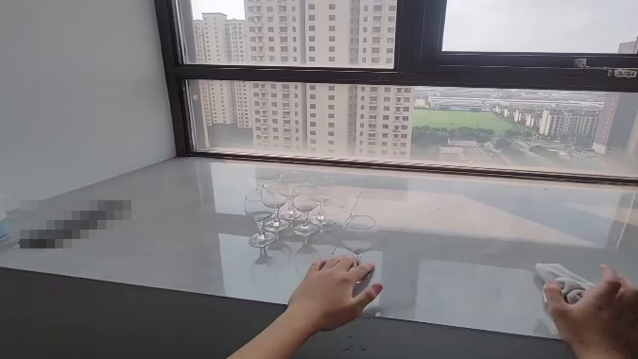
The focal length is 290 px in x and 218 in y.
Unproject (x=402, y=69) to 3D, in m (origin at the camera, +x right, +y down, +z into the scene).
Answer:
(0.269, -0.472, 0.859)

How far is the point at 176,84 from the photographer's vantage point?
45.54 inches

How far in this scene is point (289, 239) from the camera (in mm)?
768

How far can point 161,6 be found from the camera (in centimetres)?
97.3

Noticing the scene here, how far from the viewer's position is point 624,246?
594 millimetres

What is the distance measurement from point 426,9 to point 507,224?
82.9 cm

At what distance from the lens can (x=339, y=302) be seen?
0.470 metres

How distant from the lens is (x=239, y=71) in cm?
130.5

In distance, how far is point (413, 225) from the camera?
0.690m

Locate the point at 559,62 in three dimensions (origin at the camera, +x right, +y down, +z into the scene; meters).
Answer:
(0.757, -0.473, 0.732)

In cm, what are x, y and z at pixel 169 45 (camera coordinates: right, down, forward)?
(-54.8, -64.4, 105.9)

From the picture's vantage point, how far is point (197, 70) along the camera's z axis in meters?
1.138

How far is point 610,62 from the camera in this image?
705 mm
